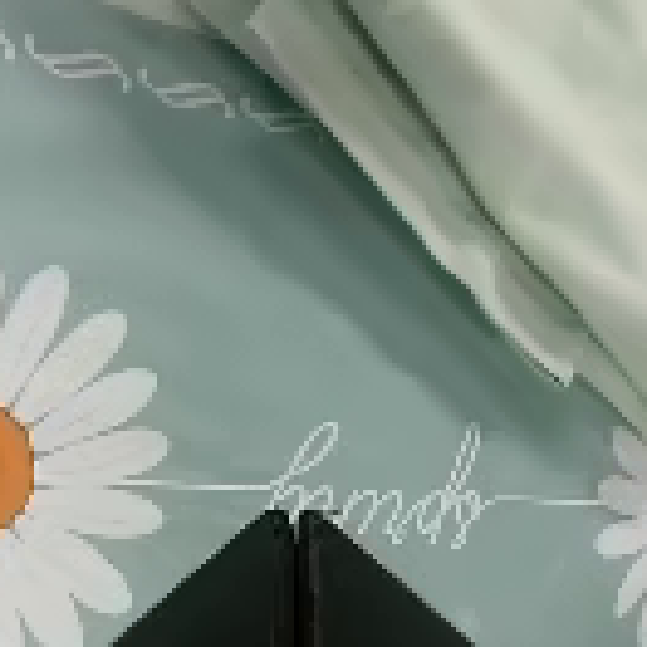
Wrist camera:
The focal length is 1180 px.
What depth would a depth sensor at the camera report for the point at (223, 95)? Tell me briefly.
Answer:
Around 13.8 inches.
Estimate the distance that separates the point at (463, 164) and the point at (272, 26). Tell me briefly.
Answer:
About 3.6 inches apart.
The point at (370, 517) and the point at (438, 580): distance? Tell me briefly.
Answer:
approx 1.5 inches
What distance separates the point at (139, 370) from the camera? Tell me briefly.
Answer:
Somewhere near 13.0 inches.
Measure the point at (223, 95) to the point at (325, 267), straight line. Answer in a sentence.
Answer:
It's about 2.4 inches.
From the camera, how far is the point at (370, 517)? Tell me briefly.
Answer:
Somewhere near 14.9 inches.
